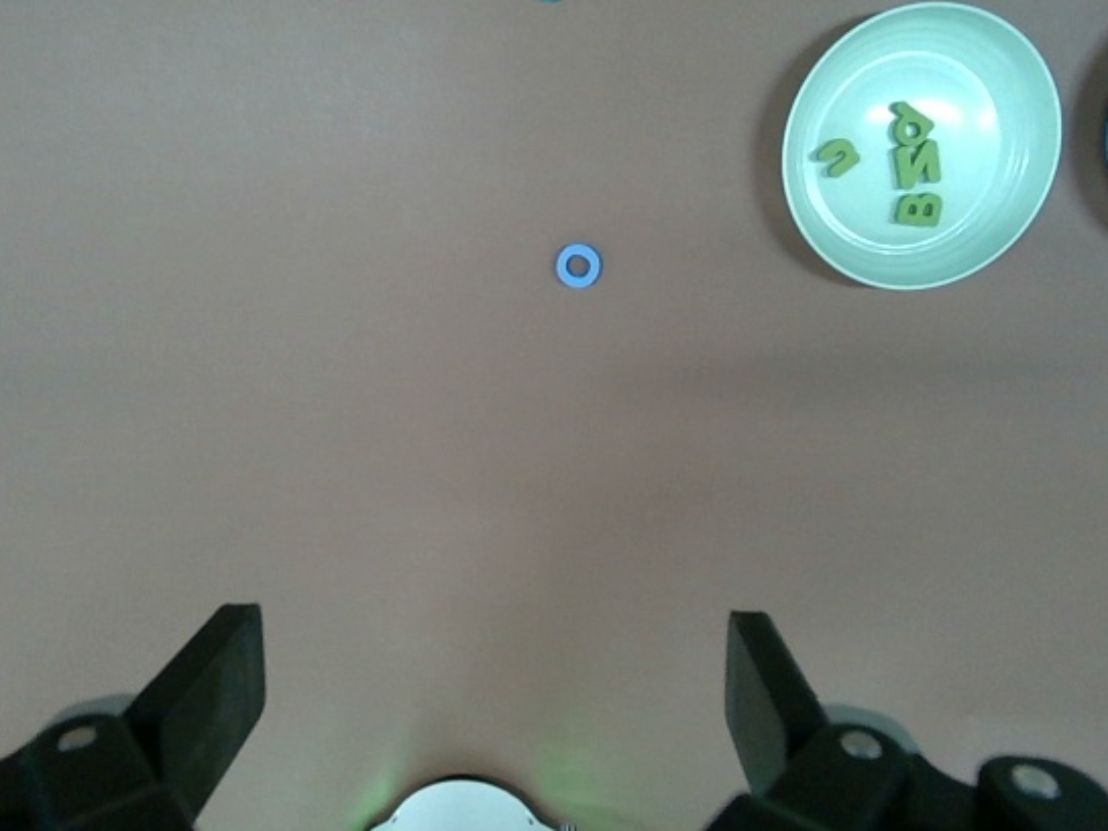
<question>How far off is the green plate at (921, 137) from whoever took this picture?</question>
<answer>57.3cm</answer>
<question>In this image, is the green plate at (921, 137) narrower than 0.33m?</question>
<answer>yep</answer>
